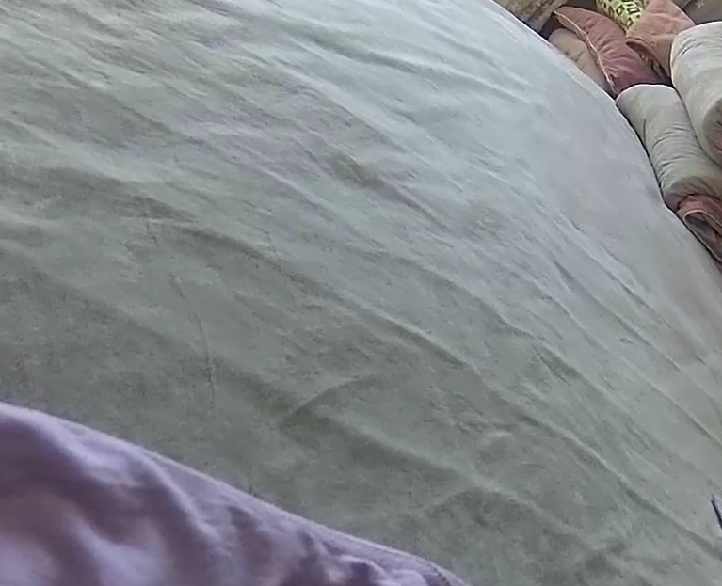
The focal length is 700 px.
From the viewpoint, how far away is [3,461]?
4.82 inches

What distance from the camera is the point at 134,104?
27.3 centimetres

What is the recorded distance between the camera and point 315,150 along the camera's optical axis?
1.116ft

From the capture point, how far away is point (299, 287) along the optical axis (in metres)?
0.25

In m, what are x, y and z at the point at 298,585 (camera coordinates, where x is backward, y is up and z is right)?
(-0.146, -0.065, -0.014)

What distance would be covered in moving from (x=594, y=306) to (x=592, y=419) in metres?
0.14

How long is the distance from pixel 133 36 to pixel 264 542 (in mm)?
262

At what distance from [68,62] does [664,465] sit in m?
0.36

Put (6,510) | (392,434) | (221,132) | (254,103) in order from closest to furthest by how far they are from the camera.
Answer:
(6,510) → (392,434) → (221,132) → (254,103)

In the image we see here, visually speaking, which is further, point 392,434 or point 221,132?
point 221,132

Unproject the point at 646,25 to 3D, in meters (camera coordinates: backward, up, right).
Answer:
(-1.720, 0.762, 0.761)

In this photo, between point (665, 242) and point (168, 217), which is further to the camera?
point (665, 242)

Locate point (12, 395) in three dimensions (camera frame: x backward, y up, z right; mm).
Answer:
(-150, -21, -82)

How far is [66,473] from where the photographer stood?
130 mm

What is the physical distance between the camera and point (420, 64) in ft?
1.93

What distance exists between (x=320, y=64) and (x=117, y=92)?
19.2cm

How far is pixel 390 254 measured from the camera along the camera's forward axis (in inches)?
12.24

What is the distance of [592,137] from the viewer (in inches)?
36.61

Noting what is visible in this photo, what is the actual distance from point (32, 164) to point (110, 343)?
76mm

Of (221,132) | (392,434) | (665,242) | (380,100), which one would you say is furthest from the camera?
(665,242)

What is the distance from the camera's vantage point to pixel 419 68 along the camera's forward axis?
0.58m

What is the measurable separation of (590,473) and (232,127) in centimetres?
22.1

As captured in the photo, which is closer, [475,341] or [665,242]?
[475,341]
